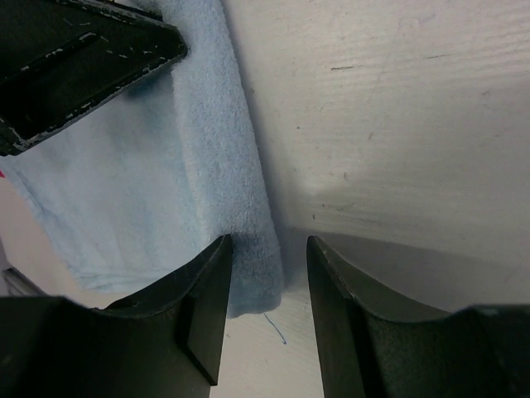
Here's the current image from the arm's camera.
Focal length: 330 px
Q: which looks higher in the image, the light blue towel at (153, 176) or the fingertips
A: the light blue towel at (153, 176)
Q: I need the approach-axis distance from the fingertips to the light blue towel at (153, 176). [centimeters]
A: 7.3
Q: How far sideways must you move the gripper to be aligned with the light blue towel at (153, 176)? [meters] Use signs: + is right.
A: -0.078
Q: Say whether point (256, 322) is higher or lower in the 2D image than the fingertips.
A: lower
